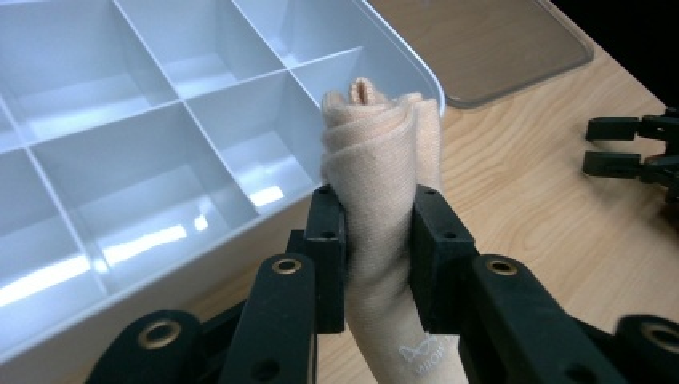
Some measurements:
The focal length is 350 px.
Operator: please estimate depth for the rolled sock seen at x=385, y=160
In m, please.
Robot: 0.081m
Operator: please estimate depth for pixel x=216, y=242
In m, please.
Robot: 0.115m
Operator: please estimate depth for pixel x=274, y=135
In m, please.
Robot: 0.236m
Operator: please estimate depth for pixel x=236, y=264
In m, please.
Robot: 0.169m
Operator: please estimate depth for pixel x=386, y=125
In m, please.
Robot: 0.078m
